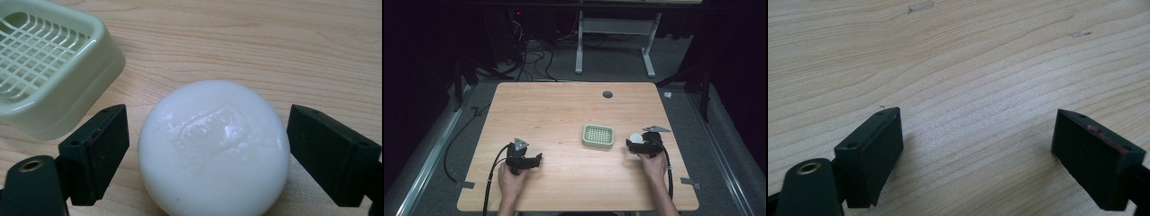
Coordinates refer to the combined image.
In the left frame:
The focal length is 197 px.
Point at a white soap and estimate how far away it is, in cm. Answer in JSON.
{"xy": [214, 149], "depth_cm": 7.8}
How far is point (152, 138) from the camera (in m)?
0.082
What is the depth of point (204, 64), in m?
0.147
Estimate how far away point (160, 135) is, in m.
0.082
